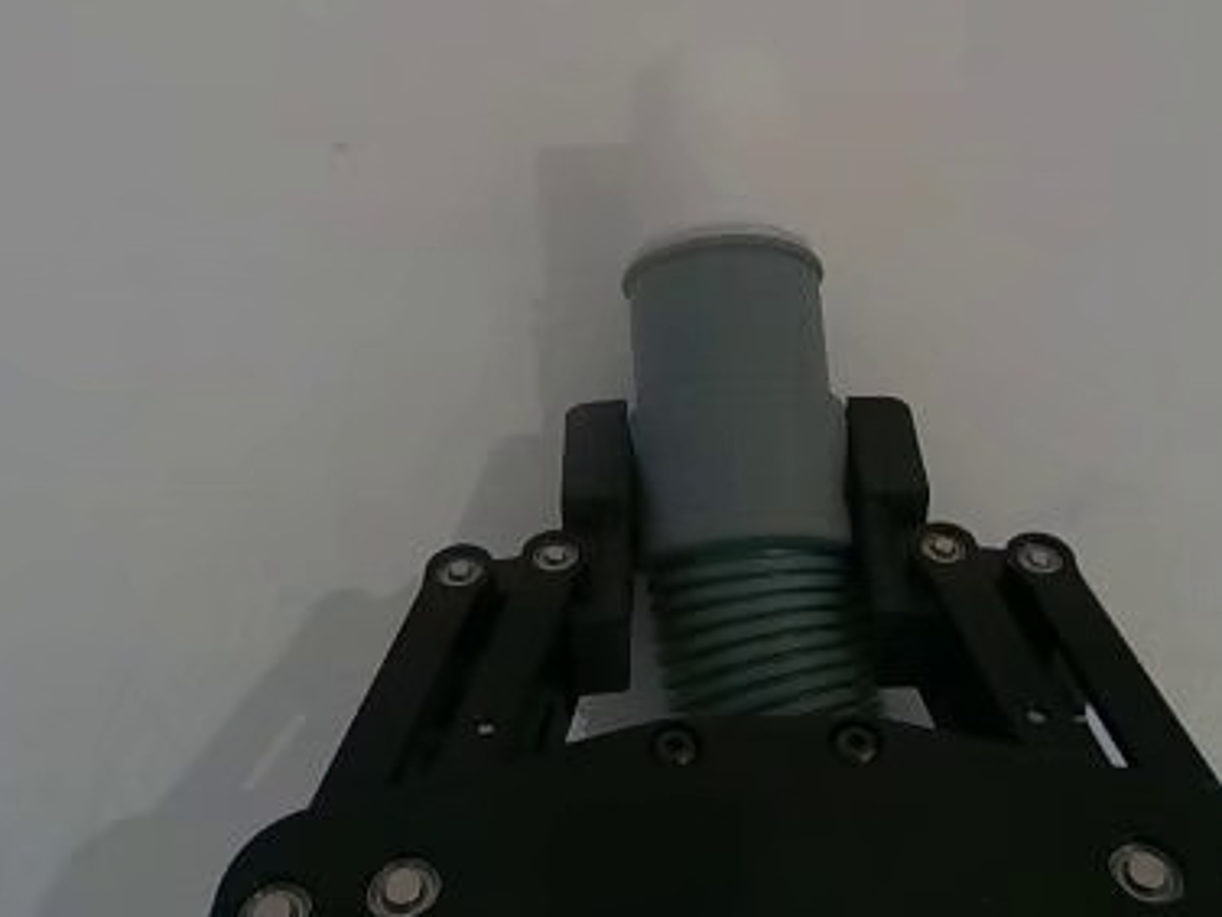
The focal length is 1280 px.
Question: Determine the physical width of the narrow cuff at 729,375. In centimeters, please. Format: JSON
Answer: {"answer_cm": 2.4}

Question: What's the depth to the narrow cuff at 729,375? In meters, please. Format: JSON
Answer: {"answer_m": 0.153}

